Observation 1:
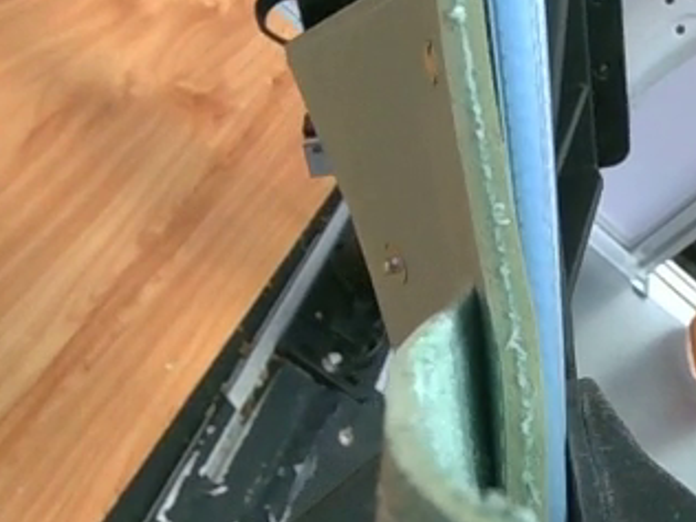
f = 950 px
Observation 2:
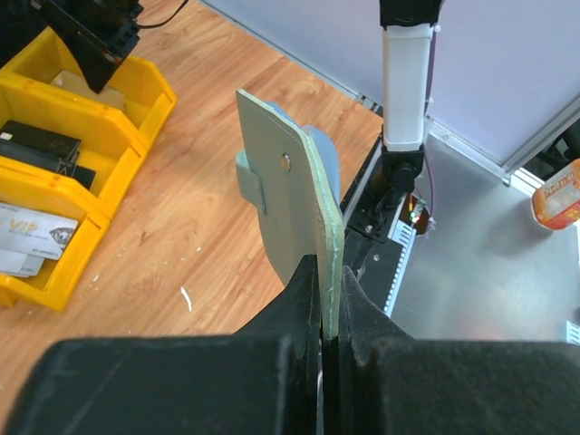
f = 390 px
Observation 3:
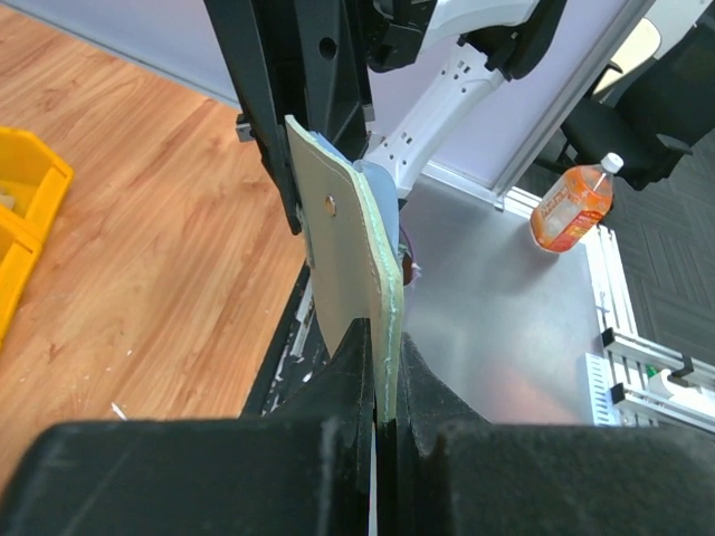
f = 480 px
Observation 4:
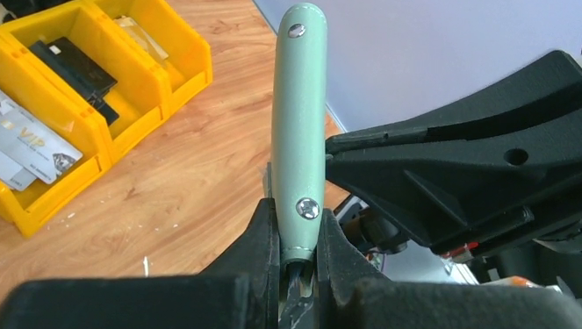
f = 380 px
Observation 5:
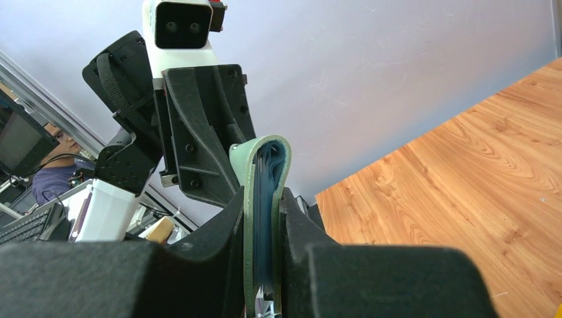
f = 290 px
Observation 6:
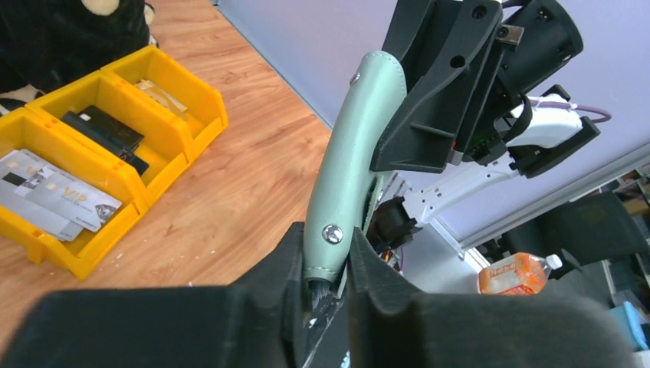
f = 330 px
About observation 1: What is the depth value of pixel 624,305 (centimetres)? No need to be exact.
89

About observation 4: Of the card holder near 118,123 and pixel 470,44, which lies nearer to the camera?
card holder near 118,123

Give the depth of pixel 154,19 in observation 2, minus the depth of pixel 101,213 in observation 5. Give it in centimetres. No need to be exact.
42

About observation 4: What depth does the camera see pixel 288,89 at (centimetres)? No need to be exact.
13

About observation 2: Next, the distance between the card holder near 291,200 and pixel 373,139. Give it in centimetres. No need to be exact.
66

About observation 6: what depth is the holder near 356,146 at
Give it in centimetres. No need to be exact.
12

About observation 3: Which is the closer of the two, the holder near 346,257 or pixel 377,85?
holder near 346,257

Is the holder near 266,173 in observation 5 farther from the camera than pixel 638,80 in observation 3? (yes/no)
no

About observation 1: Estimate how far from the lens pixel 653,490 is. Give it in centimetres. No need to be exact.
9

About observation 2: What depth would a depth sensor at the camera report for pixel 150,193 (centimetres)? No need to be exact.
57

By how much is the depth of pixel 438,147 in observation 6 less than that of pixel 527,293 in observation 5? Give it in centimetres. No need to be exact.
17

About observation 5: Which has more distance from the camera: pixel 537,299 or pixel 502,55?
pixel 502,55

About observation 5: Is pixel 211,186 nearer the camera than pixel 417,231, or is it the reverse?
pixel 211,186

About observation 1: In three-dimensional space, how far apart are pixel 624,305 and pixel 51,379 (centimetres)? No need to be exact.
55

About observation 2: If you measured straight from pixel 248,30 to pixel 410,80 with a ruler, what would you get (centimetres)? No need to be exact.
56

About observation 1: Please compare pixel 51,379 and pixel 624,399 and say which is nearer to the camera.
pixel 51,379

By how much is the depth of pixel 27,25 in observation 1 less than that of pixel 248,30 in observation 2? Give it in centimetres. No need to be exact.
24

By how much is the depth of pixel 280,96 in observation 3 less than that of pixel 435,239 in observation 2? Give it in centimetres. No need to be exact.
46

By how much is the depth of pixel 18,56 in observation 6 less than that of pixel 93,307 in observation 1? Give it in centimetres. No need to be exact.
18

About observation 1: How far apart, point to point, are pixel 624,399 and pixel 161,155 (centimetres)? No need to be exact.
43

